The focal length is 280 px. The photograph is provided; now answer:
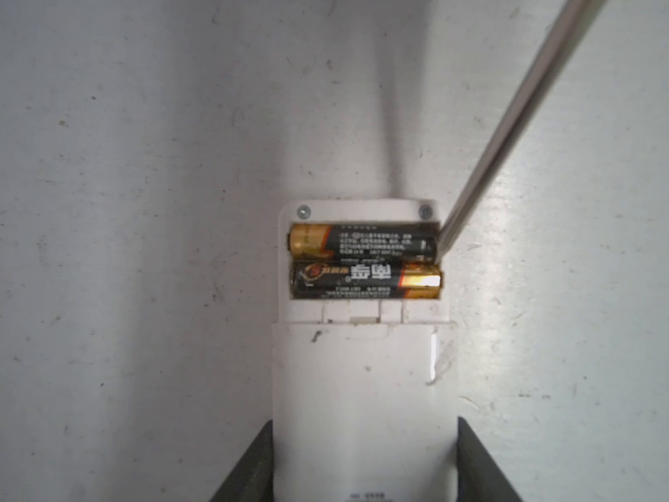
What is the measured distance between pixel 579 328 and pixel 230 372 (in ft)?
0.40

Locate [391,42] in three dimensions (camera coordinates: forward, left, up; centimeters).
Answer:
(10.0, -2.1, 6.6)

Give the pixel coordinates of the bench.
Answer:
(98,216)

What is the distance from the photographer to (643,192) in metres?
0.09

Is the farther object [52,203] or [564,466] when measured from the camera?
[52,203]

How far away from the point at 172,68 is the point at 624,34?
0.15 meters

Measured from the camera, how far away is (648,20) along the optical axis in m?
0.09

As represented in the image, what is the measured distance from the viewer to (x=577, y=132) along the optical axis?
9.2 centimetres

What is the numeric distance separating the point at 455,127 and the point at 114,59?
4.79 inches

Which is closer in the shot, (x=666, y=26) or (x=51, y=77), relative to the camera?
(x=666, y=26)

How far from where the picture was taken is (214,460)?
0.327 ft

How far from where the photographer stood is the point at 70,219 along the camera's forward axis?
110mm

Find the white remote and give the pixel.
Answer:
[363, 391]

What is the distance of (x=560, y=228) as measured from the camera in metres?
0.09

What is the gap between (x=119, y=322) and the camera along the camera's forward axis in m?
0.11

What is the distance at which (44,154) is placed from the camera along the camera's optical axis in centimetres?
11.2

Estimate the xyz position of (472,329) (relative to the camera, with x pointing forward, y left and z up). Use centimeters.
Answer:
(9.2, -4.8, -2.5)

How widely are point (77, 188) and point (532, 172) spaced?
16.0 centimetres
